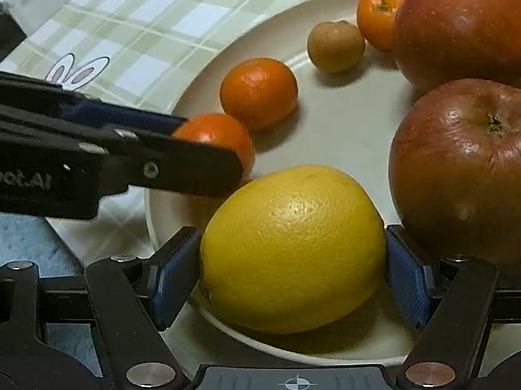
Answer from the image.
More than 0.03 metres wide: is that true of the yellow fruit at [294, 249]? yep
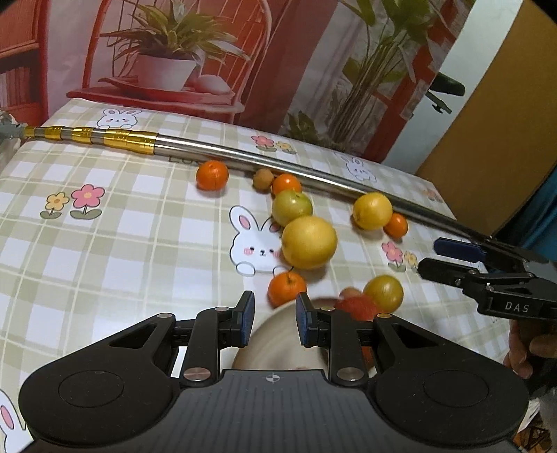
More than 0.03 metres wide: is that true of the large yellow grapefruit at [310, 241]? yep
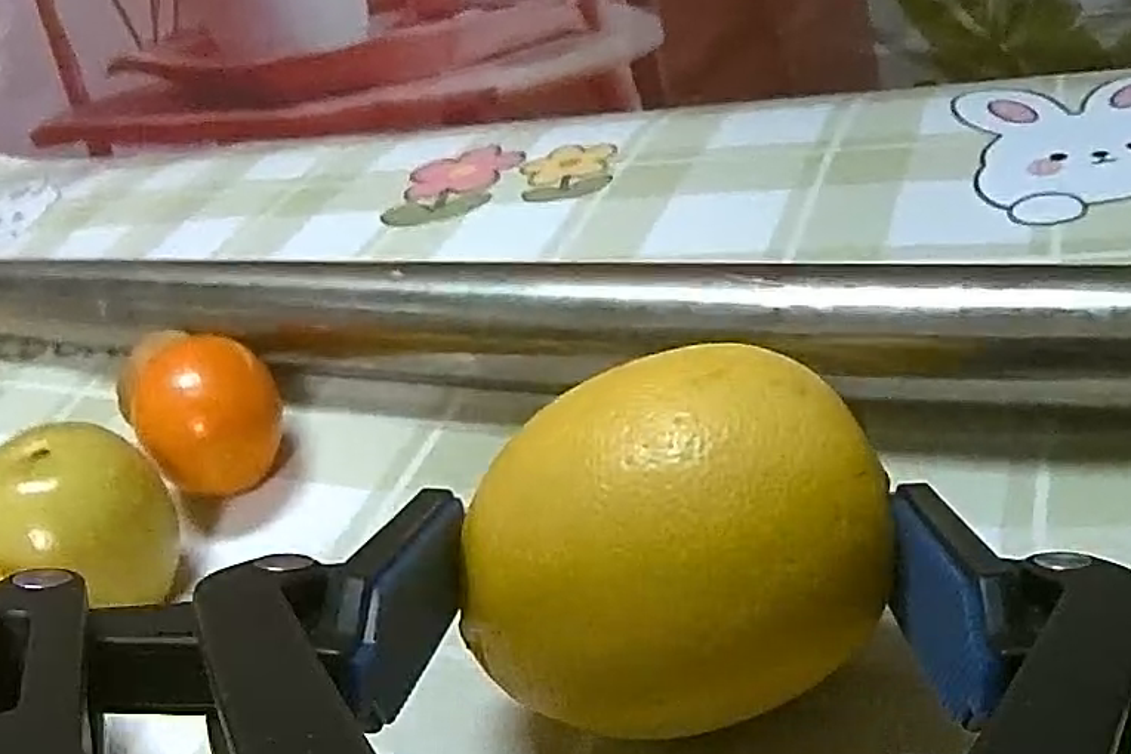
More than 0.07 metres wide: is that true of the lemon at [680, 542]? nope
